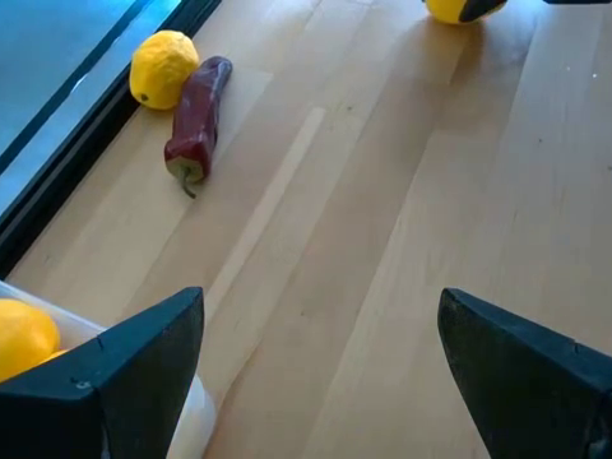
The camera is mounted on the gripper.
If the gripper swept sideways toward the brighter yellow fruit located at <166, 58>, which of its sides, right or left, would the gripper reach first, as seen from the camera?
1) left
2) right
2
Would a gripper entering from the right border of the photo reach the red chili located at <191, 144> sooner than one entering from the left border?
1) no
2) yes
1
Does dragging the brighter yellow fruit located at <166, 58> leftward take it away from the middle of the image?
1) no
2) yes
2
